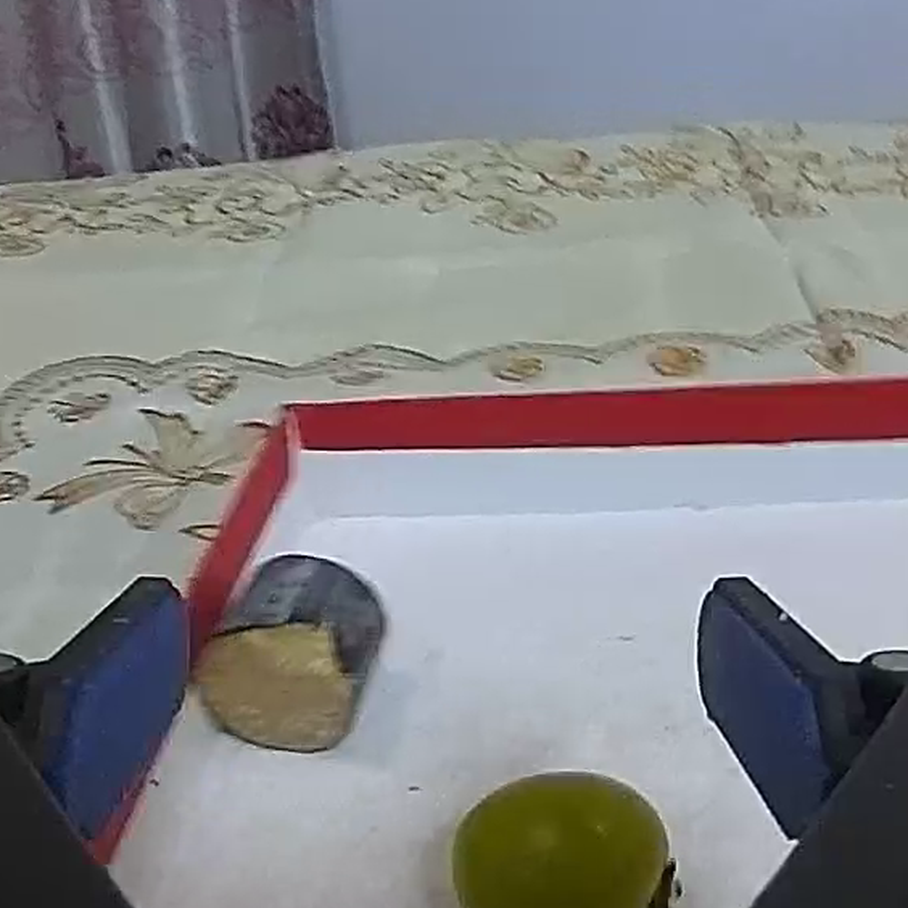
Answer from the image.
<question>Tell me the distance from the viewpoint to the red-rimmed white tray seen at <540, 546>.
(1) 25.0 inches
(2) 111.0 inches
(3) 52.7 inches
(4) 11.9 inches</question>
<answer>(4)</answer>
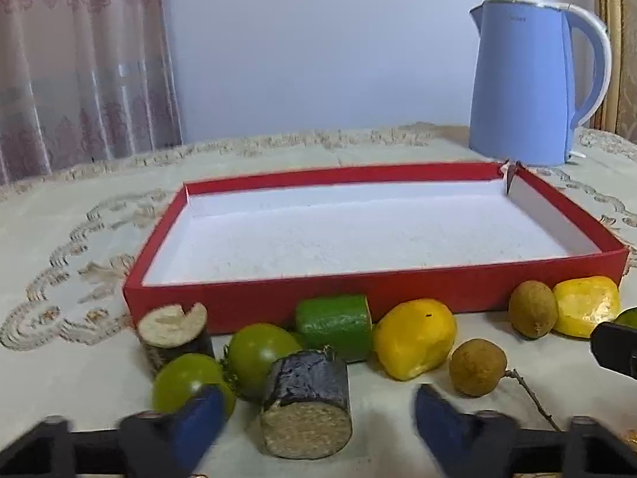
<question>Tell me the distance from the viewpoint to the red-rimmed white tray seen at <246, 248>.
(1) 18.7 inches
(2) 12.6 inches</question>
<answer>(2)</answer>
